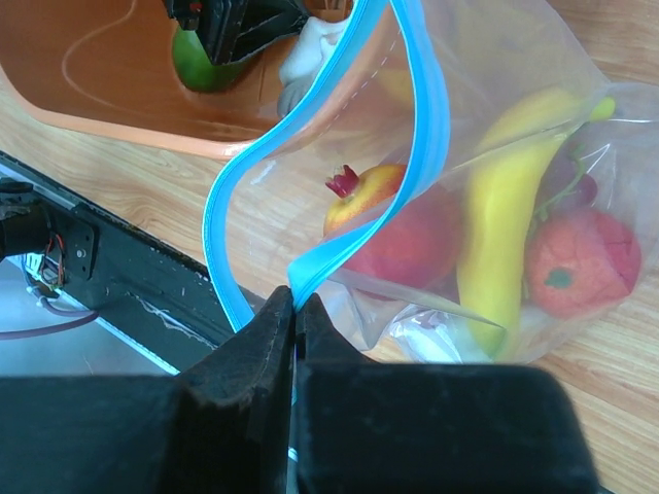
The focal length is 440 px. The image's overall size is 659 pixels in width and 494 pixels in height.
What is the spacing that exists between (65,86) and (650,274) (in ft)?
1.294

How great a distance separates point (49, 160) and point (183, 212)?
230 mm

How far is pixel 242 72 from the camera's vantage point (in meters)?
0.371

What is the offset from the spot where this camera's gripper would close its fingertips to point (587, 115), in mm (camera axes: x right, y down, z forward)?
(163, -95, 115)

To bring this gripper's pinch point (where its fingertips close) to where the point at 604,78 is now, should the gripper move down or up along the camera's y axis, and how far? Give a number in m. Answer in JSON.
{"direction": "up", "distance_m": 0.119}

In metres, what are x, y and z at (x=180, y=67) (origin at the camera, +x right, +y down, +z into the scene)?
(-0.122, -0.147, 0.355)

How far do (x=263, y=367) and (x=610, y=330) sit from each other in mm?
285

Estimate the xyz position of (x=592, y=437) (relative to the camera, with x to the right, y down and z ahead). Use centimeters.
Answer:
(17.9, 13.0, 30.5)

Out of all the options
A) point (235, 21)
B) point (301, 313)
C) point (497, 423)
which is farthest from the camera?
point (235, 21)

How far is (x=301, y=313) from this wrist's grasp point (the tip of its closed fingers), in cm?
2.7

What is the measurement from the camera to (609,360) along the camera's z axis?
293 millimetres

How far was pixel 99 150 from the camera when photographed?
1.591 feet

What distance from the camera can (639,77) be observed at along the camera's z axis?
0.262 meters

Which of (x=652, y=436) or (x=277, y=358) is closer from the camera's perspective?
(x=277, y=358)

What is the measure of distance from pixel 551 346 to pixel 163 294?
0.369 metres

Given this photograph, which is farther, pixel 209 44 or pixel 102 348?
pixel 102 348

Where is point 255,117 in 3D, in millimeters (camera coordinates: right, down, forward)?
(-63, -109, 371)

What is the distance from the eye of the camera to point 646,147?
0.874 ft

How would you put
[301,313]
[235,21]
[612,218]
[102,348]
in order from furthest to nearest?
[102,348]
[612,218]
[235,21]
[301,313]

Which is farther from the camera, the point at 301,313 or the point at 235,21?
the point at 235,21

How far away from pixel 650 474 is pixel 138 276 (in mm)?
476

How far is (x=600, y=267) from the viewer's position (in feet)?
0.875

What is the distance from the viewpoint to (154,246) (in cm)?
46.7

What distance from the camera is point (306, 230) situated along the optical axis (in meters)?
0.380

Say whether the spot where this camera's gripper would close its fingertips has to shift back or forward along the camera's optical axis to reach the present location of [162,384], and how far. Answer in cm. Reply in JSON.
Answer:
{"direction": "back", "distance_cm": 11.3}

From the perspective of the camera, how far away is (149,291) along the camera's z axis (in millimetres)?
478

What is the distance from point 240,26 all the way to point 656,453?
14.95 inches
